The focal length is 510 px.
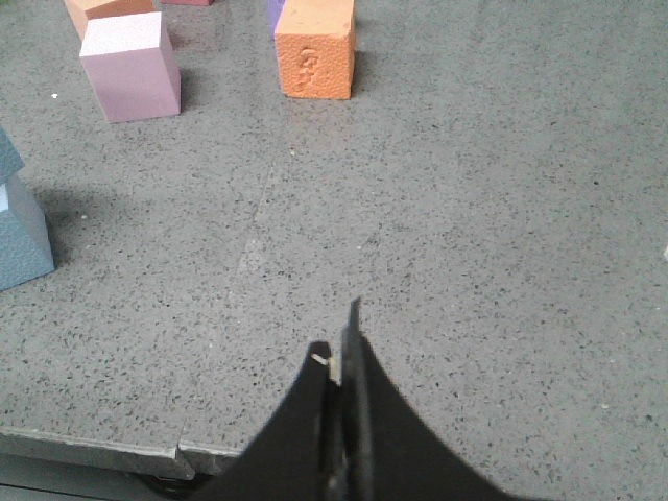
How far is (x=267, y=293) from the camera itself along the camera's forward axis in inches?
12.49

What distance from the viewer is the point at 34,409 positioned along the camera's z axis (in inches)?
10.80

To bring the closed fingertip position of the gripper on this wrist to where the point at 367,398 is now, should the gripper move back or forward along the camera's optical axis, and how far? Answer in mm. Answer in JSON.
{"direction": "back", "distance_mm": 30}

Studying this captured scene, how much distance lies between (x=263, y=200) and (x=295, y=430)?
30.1cm

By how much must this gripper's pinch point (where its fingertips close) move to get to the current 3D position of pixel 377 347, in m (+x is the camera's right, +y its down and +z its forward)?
(0.023, 0.029, 0.174)

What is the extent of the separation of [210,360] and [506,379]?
0.531 feet

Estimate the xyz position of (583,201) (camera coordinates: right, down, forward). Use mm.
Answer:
(175, -25, 358)

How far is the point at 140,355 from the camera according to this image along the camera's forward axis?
0.293 metres

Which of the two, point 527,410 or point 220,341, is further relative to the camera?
point 220,341

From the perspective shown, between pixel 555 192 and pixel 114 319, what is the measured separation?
0.305 metres

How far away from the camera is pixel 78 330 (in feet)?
1.003

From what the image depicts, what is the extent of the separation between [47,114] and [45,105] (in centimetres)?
1.4

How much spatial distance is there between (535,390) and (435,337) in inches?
2.26

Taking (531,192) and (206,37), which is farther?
(206,37)

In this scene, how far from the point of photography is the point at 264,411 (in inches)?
10.58

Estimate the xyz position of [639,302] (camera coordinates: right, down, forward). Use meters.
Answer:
(0.181, 0.037, 0.303)

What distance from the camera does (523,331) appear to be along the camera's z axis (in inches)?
11.57

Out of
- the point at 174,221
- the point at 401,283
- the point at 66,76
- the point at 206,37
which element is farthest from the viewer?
the point at 206,37

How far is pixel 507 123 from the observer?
418 millimetres

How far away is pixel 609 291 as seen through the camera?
1.014 ft

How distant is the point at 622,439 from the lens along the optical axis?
25.3cm

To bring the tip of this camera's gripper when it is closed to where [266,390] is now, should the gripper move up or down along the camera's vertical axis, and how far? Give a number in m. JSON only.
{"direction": "down", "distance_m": 0.050}

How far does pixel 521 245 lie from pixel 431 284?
6.8cm

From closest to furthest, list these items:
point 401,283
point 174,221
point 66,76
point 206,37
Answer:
point 401,283 → point 174,221 → point 66,76 → point 206,37

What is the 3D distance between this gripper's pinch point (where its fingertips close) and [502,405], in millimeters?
180

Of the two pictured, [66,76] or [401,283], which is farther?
[66,76]

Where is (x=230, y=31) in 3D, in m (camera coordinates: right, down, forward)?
(-0.104, -0.214, 0.537)
